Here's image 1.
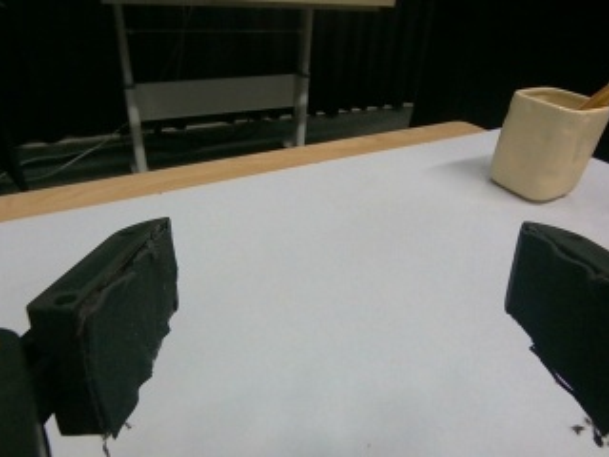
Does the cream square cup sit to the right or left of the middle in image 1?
right
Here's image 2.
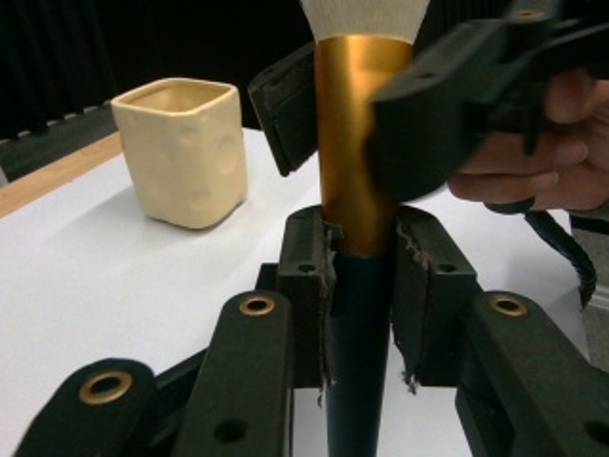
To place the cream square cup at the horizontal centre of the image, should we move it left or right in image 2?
right
